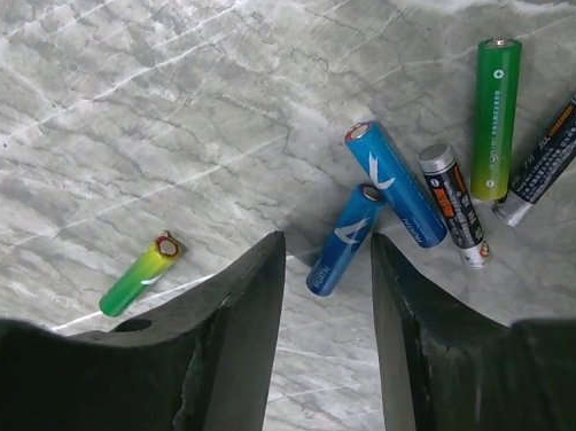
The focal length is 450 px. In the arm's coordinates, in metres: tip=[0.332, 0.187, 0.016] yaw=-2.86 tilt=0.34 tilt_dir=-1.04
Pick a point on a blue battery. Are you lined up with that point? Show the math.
Blue battery: at (367, 140)
Going straight down, the gripper lands at: (324, 245)
Error right in the picture ~ 0.013 m
Error up in the picture ~ 0.041 m
Picture right, in the arm's axes = (cos(yaw), sin(yaw)) = (cos(-2.86), sin(-2.86)) = (-0.961, -0.278)
Picture up, in the arm's axes = (-sin(yaw), cos(yaw)) = (0.278, -0.961)
Move = error right * picture right + error up * picture up = 0.013 * (-0.961, -0.278) + 0.041 * (0.278, -0.961) = (-0.001, -0.043) m
Goal = tip + move = (0.332, 0.187) + (-0.001, -0.043) = (0.331, 0.144) m
Length of the move = sqrt((-0.001)**2 + (-0.043)**2) = 0.043 m
Lined up (within 0.02 m)? 0.043 >= 0.02, so no
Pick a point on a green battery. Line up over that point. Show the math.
Green battery: at (499, 54)
Going straight down, the gripper lands at: (324, 245)
Error right in the picture ~ 0.044 m
Error up in the picture ~ 0.064 m
Picture right, in the arm's axes = (cos(yaw), sin(yaw)) = (cos(-2.86), sin(-2.86)) = (-0.961, -0.278)
Picture up, in the arm's axes = (-sin(yaw), cos(yaw)) = (0.278, -0.961)
Move = error right * picture right + error up * picture up = 0.044 * (-0.961, -0.278) + 0.064 * (0.278, -0.961) = (-0.024, -0.074) m
Goal = tip + move = (0.332, 0.187) + (-0.024, -0.074) = (0.308, 0.113) m
Length of the move = sqrt((-0.024)**2 + (-0.074)**2) = 0.078 m
Already lined up (within 0.02 m)? 0.078 >= 0.02, so no
